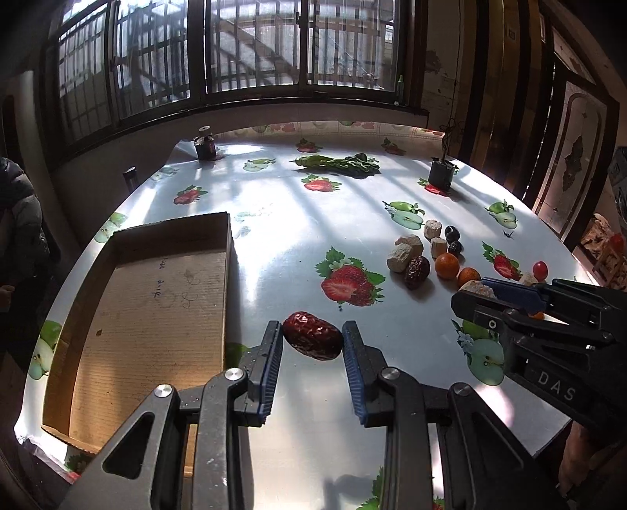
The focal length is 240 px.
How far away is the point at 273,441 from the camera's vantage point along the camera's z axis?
144mm

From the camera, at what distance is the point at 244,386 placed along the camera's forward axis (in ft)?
0.243

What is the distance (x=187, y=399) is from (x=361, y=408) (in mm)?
60

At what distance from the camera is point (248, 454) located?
0.135 meters

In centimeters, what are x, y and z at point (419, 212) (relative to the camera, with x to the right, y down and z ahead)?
(19.1, -9.3, 39.2)

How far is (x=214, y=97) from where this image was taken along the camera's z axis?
1.079 meters

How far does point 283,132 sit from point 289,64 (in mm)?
842

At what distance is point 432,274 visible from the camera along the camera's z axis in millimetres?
277

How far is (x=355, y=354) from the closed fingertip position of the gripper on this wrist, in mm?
42

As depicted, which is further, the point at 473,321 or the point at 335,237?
the point at 335,237

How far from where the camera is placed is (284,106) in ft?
3.554

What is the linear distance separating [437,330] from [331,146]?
61.5 centimetres

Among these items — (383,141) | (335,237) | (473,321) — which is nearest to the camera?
(473,321)

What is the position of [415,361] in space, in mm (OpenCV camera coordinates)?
(94, 89, 195)

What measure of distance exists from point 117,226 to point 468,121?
1747 millimetres

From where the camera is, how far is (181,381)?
0.170 m

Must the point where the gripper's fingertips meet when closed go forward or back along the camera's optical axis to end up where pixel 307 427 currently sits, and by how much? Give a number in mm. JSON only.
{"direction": "forward", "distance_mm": 24}

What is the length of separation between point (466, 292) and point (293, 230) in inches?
9.75

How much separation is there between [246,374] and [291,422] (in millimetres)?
115

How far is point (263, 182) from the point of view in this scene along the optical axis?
460 millimetres

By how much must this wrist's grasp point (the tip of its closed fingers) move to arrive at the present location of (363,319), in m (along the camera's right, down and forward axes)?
(0.050, 0.019, 0.101)

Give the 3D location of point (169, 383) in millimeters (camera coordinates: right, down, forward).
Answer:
(-127, 105, 166)

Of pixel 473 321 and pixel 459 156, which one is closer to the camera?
pixel 473 321

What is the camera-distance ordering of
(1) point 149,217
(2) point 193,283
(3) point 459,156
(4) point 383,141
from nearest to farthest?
1. (2) point 193,283
2. (1) point 149,217
3. (4) point 383,141
4. (3) point 459,156

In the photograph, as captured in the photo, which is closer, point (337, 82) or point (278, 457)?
point (278, 457)

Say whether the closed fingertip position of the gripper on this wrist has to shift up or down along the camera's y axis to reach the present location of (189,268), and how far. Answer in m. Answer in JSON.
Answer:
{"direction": "up", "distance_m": 0.030}

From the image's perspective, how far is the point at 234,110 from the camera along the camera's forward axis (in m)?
1.054
